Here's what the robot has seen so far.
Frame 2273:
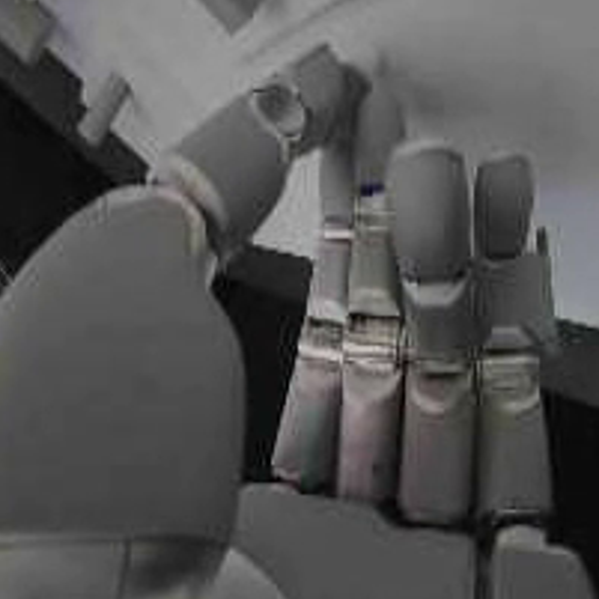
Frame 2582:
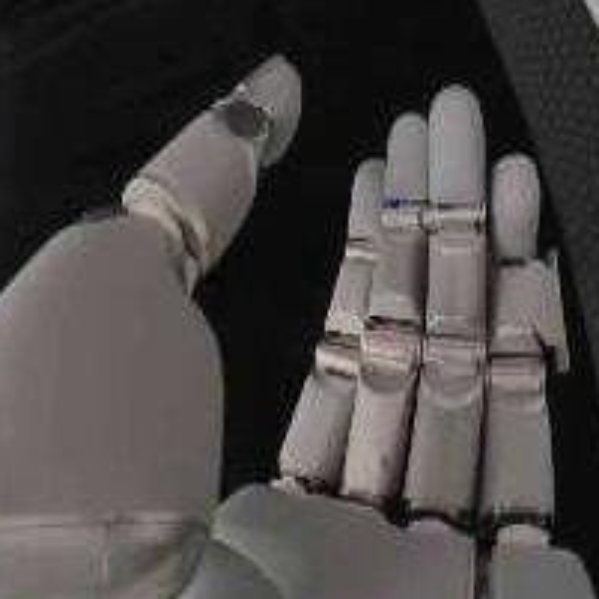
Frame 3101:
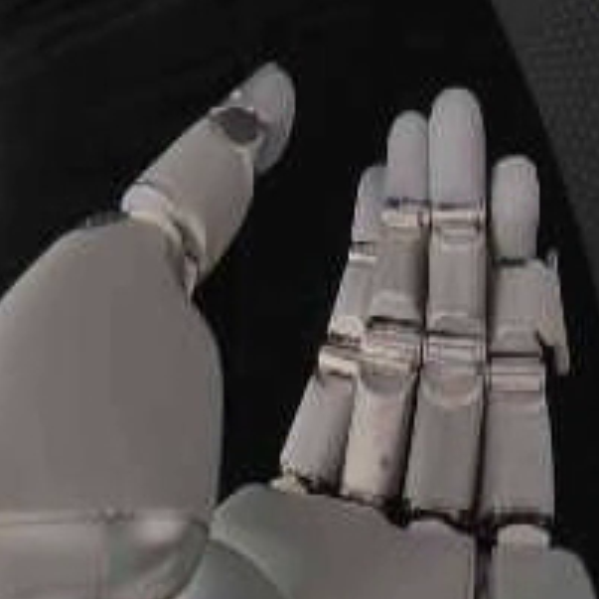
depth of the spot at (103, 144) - 0.904 meters
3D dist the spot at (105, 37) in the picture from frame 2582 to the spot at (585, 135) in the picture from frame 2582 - 1.228 meters
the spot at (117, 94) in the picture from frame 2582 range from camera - 0.933 meters
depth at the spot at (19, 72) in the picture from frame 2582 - 1.085 meters
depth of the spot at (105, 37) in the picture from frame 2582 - 1.013 meters
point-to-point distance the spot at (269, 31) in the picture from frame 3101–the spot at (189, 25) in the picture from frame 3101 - 0.245 meters
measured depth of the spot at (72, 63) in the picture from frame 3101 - 1.032 meters
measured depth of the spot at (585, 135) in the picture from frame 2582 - 0.213 meters
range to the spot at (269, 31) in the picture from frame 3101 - 0.891 meters
